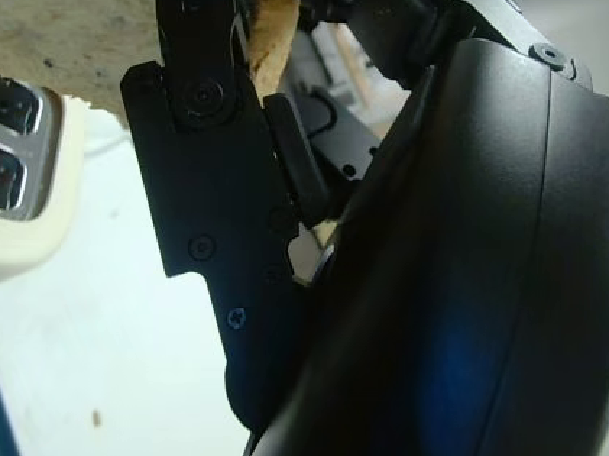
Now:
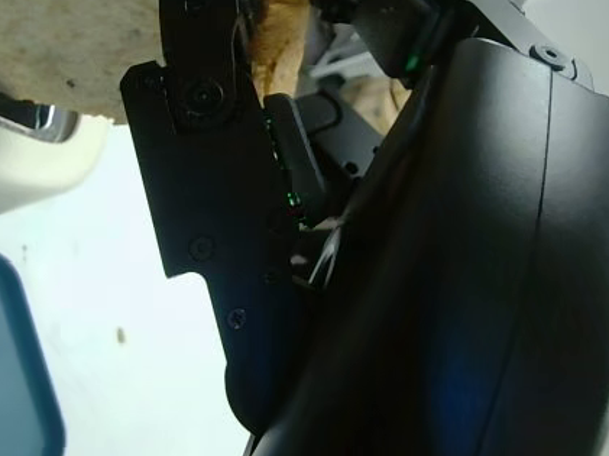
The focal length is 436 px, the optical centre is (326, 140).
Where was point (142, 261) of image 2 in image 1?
[118, 329]
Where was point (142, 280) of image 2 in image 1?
[119, 351]
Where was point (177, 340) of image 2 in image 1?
[155, 419]
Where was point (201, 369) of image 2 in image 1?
[182, 449]
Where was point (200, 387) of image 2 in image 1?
out of view
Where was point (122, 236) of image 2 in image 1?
[96, 311]
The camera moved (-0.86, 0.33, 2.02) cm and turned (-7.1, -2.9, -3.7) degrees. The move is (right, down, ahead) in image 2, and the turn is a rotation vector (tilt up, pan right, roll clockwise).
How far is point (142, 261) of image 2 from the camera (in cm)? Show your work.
Same point in image 1: (118, 329)
Lens distortion: small
Without the rotation = (118, 329) rotated by (7.1, 2.9, 3.7) degrees = (143, 252)
Parallax in y = 252 - 261 = -9 px, too small to triangulate
Estimated depth ≈ 42.1 cm
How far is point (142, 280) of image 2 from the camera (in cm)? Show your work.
Same point in image 1: (119, 351)
Lens distortion: small
Without the rotation = (119, 351) rotated by (7.1, 2.9, 3.7) degrees = (144, 272)
Parallax in y = 272 - 280 = -8 px, too small to triangulate
Estimated depth ≈ 41.4 cm
